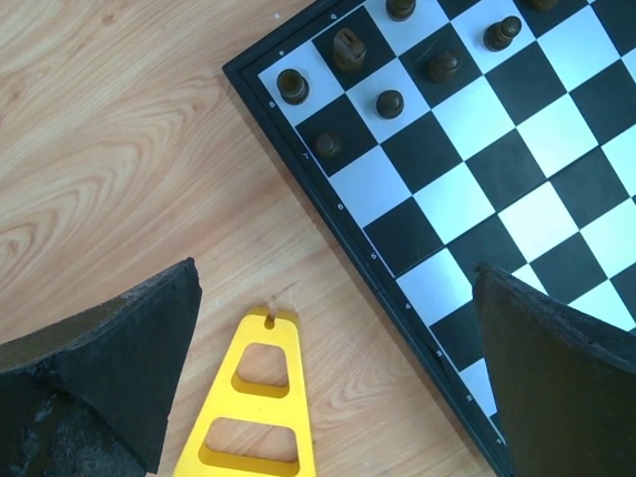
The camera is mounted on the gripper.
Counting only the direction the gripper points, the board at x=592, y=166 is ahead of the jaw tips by 11.7 cm.
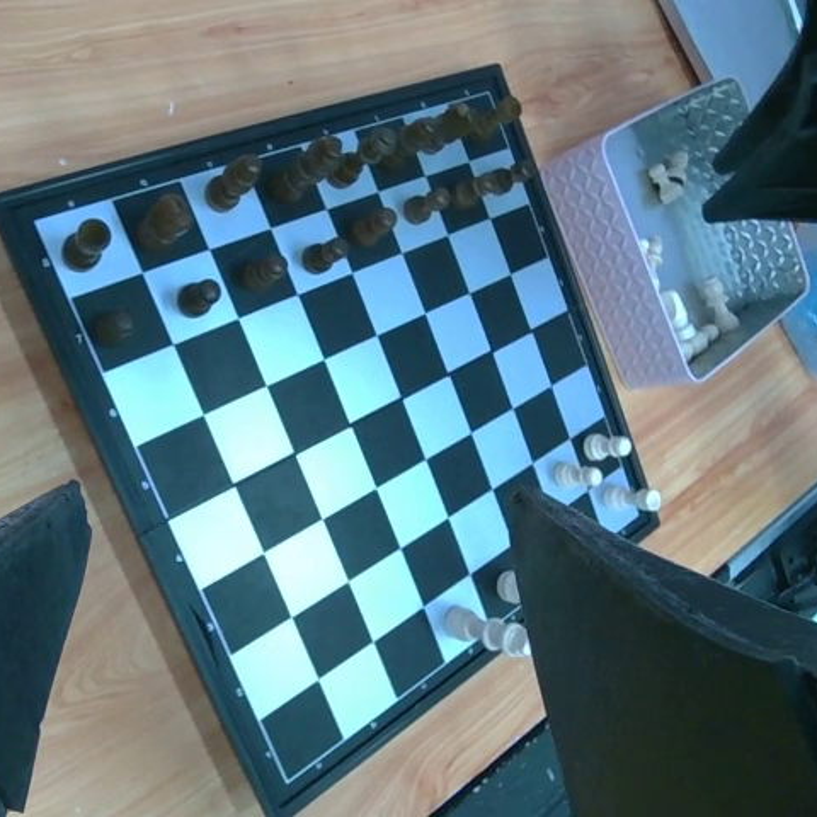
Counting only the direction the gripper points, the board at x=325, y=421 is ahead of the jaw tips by 15.4 cm.
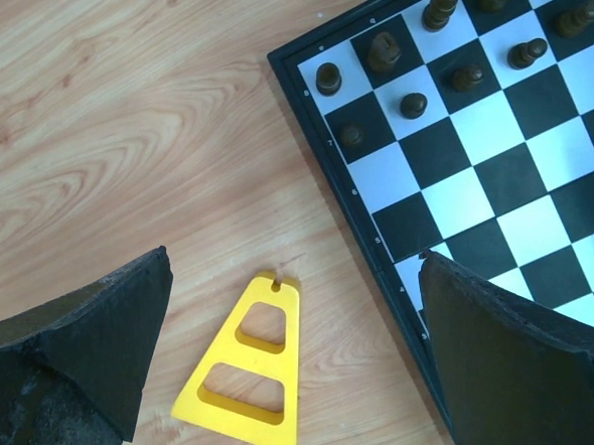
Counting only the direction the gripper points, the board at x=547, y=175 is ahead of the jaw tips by 10.6 cm.
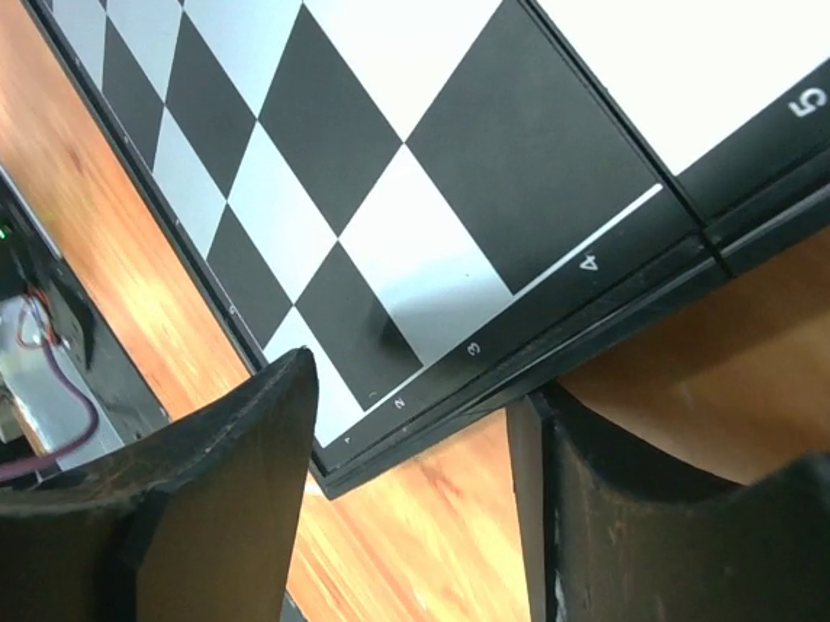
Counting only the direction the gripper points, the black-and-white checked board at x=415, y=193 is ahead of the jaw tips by 1.4 cm.
